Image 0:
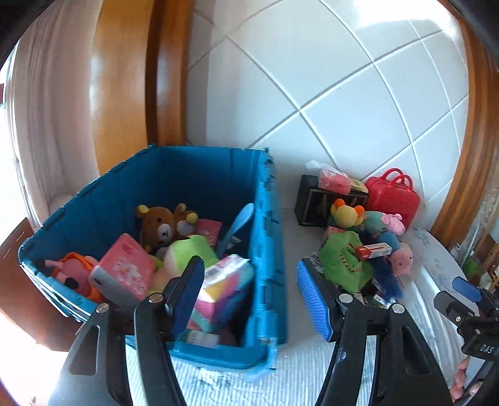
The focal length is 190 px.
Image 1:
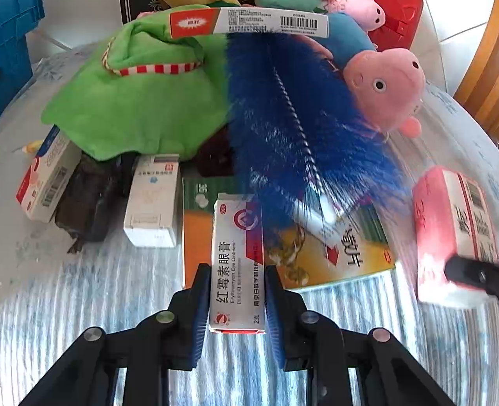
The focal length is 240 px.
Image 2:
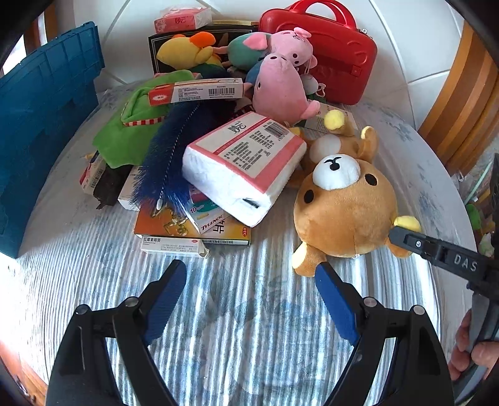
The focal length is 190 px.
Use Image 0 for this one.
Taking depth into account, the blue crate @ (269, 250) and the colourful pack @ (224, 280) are 6 centimetres apart.
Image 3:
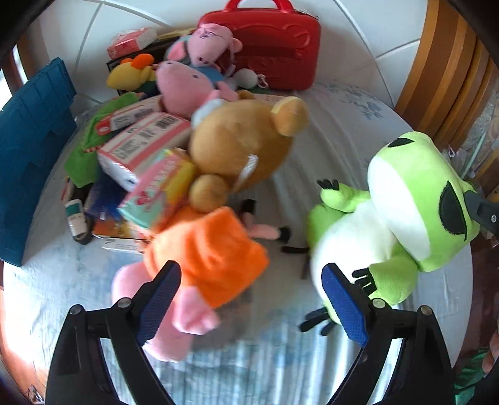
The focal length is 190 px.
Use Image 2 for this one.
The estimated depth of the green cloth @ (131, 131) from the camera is 21 centimetres.
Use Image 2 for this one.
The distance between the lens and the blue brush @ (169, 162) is 18 centimetres.
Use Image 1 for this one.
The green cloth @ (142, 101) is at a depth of 14 centimetres.
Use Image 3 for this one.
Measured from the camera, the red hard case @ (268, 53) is 33 centimetres away.
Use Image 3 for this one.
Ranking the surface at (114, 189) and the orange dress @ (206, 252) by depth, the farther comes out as the surface at (114, 189).
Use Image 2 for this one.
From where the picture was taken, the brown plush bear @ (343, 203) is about 16 centimetres away.
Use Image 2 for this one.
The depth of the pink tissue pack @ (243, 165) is 15 centimetres.
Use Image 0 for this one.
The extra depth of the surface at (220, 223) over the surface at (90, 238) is 35 centimetres.
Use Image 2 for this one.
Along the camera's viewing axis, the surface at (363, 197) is 15 centimetres out.
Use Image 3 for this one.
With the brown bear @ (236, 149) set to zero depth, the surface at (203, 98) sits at 6 centimetres.
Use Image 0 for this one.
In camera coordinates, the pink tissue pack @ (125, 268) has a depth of 24 centimetres.
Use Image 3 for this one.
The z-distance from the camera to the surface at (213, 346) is 18 centimetres.
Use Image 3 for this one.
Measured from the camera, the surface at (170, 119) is 22 centimetres away.
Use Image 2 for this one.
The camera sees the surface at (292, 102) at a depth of 21 centimetres.
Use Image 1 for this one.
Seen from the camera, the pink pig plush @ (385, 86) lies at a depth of 19 centimetres.
